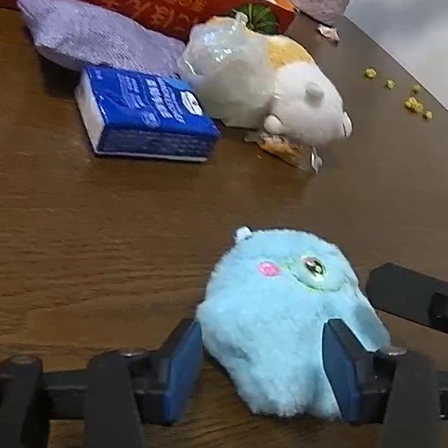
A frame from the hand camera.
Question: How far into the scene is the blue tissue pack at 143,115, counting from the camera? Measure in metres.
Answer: around 0.258 m

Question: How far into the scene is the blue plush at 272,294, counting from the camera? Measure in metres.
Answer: around 0.180 m

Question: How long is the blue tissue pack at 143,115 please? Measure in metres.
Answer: around 0.076 m

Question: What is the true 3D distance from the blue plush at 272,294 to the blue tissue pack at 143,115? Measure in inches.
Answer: around 5.2 in

